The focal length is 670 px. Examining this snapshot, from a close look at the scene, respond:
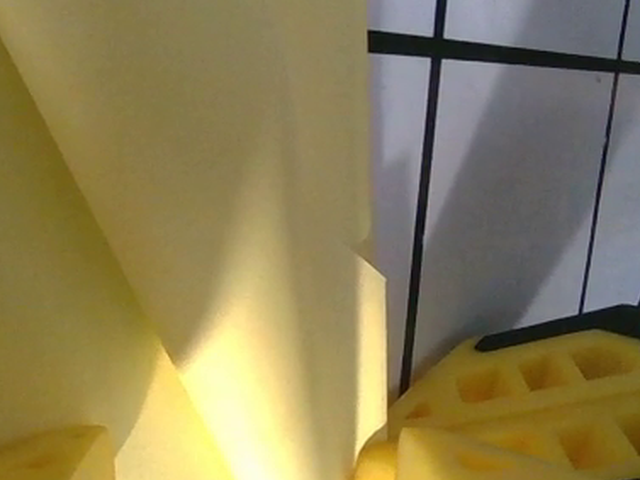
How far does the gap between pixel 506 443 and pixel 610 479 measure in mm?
18

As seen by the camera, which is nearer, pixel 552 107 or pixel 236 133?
pixel 236 133

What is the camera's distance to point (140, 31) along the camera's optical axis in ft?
0.250

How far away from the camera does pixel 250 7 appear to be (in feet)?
0.296

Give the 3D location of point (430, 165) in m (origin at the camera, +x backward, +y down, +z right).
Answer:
(-0.143, -0.016, 0.023)

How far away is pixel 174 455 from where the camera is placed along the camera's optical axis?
105 millimetres

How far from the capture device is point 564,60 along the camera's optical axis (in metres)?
0.182

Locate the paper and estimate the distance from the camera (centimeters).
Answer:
(143,126), 7.8 centimeters

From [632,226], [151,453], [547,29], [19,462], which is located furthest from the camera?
[632,226]

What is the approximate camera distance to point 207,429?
0.354ft

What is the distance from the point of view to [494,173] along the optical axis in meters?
0.165

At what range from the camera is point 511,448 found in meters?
0.131

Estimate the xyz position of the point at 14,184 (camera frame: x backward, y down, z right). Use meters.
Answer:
(-0.076, -0.007, -0.036)

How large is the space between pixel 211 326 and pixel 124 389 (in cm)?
1.6

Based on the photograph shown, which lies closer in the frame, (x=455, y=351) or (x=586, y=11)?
(x=455, y=351)

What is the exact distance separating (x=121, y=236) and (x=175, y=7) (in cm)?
2.9

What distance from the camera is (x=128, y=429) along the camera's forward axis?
97mm

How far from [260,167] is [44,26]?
0.040 metres
